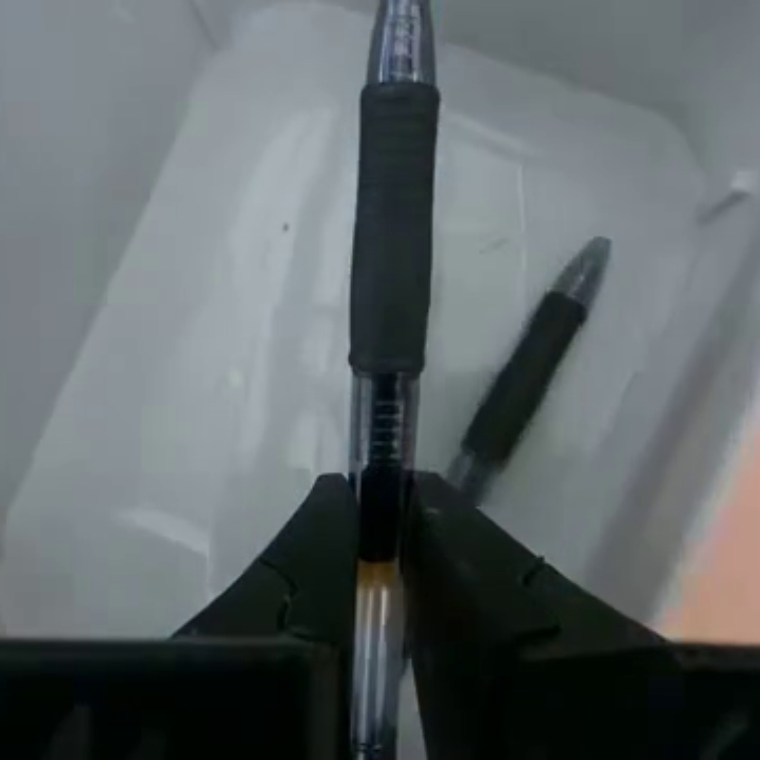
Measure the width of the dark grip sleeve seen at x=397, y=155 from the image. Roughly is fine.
1 centimeter
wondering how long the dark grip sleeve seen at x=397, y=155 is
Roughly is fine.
4 centimeters
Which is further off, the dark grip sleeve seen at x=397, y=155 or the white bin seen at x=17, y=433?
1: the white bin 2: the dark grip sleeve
1
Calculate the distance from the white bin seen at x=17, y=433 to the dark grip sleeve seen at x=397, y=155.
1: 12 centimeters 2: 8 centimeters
1
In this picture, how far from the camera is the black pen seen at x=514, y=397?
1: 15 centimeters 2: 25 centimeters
1
